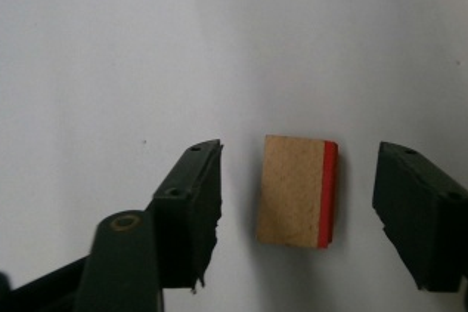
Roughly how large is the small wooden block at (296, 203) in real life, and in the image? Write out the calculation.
True size ≈ 3.4 cm
Edge pixels: (293, 244), (302, 139)
Size in the image = √((302 − 293)² + (244 − 139)²) = 105 px
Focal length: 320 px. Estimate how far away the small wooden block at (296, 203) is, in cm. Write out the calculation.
Depth = focal length × true size ÷ size in the image = 320 × 3.4 ÷ 105 = 10.4 cm
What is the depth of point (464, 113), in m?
0.120
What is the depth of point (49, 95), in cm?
13.5
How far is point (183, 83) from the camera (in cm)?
13.1
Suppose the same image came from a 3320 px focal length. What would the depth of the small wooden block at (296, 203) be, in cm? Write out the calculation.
Depth = focal length × true size ÷ size in the image = 3320 × 3.4 ÷ 105 = 107.5 cm
